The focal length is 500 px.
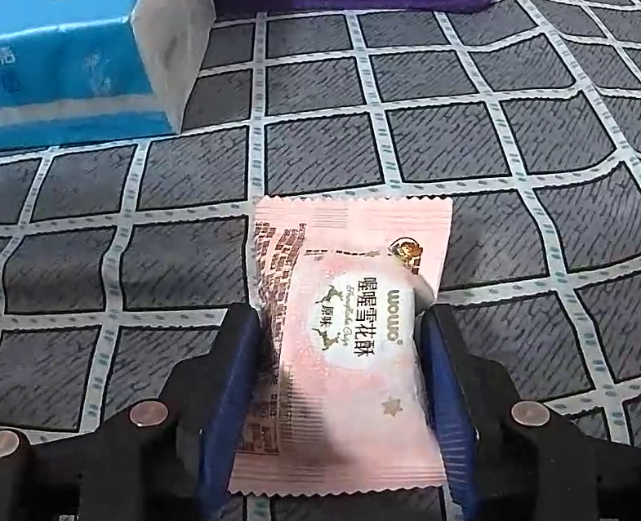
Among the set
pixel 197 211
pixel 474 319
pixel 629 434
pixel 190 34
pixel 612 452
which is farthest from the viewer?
pixel 190 34

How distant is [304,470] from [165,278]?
0.221 feet

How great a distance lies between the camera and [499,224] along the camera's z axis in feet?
0.468

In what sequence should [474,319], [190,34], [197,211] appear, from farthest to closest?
[190,34] → [197,211] → [474,319]

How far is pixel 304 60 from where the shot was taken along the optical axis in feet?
0.640

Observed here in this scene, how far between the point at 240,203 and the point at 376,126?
5.5 cm

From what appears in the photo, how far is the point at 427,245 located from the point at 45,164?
14.6 centimetres

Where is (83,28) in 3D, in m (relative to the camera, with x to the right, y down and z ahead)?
(-0.074, -0.068, 0.130)

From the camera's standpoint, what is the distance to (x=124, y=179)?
163mm

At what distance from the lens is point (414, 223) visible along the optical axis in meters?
0.126

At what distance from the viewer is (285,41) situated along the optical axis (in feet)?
0.672

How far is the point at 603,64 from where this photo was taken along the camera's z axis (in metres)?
0.182

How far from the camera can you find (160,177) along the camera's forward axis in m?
0.163

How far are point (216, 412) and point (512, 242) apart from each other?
0.097 meters

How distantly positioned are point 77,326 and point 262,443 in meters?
0.065

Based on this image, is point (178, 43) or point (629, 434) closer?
point (629, 434)

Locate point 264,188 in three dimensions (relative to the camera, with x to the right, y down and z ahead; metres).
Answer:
(-0.018, -0.023, 0.157)

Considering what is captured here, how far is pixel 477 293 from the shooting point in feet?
0.427

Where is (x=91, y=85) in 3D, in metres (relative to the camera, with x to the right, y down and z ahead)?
(-0.078, -0.056, 0.149)

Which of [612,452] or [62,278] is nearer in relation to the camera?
[612,452]

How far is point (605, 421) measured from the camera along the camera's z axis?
0.103 meters

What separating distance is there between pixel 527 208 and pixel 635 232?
3.6 cm

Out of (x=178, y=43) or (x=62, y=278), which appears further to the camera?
(x=178, y=43)
